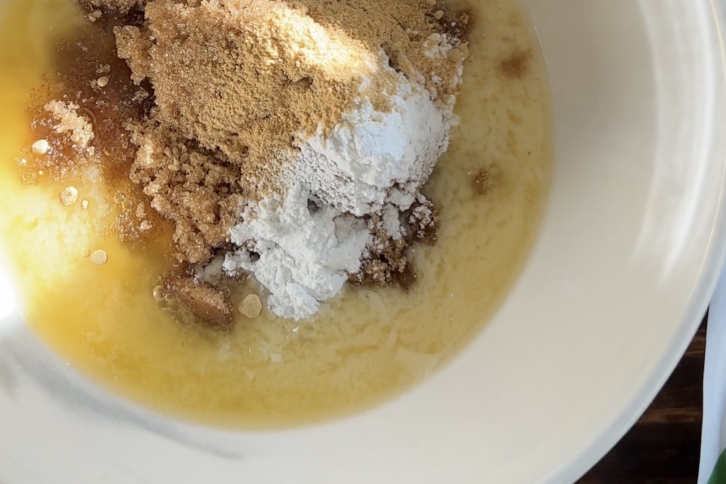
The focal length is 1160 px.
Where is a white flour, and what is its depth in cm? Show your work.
Location: (339, 199)
Edges: (262, 284), (444, 42)
Size in the image = √((444 - 262)² + (284 - 42)²) = 303 px
True size ≈ 7.9 cm
Distance = focal length × true size / size in the image = 1160 × 7.9 / 303 = 30.2 cm
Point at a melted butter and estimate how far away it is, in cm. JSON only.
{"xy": [125, 282], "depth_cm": 31.8}
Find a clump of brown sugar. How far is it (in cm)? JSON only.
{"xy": [265, 68], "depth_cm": 29.5}
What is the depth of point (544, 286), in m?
0.31
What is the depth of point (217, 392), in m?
0.31
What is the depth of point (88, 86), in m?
0.32
